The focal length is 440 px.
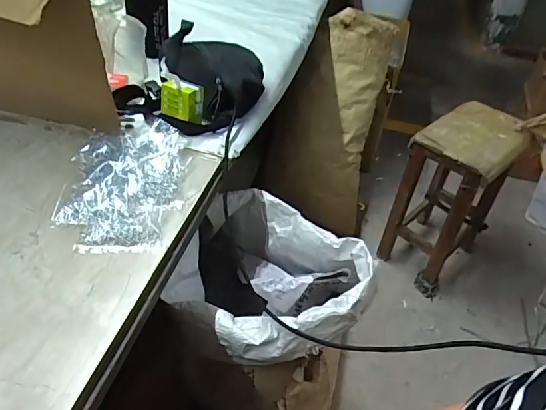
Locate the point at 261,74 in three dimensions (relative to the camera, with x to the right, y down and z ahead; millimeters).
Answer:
(-21, -232, 790)

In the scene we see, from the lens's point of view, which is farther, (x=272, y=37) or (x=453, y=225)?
(x=453, y=225)

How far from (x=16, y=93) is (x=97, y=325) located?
18.26 inches

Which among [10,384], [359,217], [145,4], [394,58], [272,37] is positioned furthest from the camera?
[394,58]

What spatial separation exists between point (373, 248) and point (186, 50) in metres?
1.19

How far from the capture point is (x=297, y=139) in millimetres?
1533

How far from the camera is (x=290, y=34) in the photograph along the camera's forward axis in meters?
1.15

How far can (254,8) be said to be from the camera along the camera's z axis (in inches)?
51.20

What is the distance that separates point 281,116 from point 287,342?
1034mm

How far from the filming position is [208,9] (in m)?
1.22

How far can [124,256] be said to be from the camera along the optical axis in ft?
1.64

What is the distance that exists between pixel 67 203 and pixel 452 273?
4.634 feet

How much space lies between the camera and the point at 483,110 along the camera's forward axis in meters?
1.45

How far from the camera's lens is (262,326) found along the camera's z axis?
61.1 centimetres

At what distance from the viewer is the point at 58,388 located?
0.38 meters

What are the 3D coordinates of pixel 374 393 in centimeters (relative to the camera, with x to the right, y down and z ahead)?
(27.3, 50.5, 119.6)

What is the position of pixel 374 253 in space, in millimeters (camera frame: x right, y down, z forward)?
(388, 185, 1701)

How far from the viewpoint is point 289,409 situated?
850 mm

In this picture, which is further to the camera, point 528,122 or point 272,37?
point 528,122

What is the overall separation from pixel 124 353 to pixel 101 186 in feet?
0.71

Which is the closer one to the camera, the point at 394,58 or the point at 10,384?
the point at 10,384

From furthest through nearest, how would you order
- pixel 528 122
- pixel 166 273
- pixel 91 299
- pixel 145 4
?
pixel 528 122 → pixel 145 4 → pixel 166 273 → pixel 91 299

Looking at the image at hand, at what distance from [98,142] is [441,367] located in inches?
44.41
